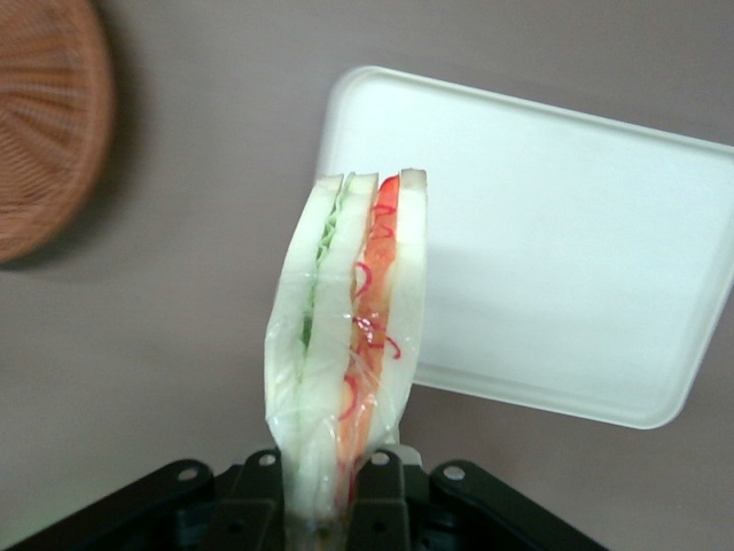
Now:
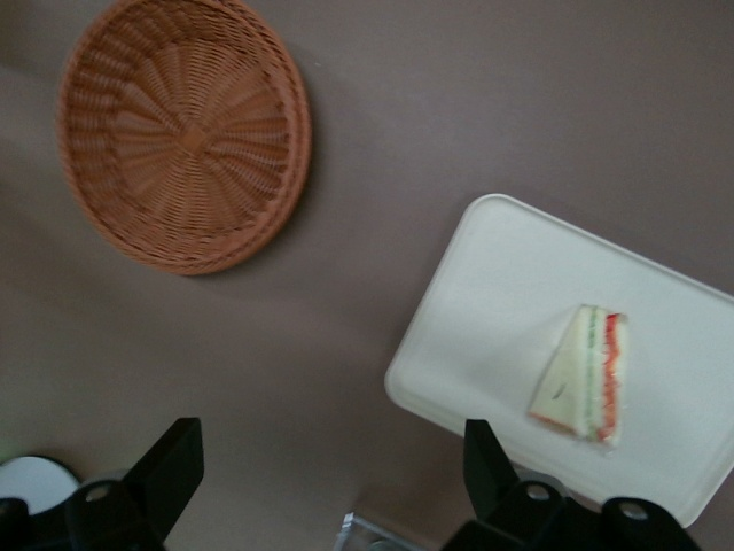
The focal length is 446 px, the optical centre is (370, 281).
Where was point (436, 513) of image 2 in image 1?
hidden
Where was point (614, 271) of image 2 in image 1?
[528, 134]
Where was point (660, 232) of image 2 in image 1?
[570, 72]
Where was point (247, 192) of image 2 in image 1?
[50, 139]
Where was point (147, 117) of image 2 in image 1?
out of view
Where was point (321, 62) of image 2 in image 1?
out of view
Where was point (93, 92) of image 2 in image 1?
out of view
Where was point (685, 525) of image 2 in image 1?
[671, 414]
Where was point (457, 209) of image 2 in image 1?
[322, 101]
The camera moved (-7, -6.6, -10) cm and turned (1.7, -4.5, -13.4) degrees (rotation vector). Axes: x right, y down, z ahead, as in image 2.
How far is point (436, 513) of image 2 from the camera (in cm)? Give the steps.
Same point in image 1: hidden, so can't triangulate
Depth by eye ~ 54.5 cm
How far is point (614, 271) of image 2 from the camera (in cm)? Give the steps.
Same point in image 1: (528, 134)
Lens distortion: small
Corrected for the turn = (528, 134) rotated by (-1.7, 4.5, 13.4) degrees = (596, 189)
Disparity in y = 189 - 271 = -82 px
Pixels from centre = 189 - 281 = -92 px
Depth = (focal length * move down - pixels from centre * move ahead) / disparity = (446 * (-6.6) - (-92) * (-10)) / (-82) = (-2943.6 - 920) / (-82) = -3863.6 / (-82) = 47.1 cm
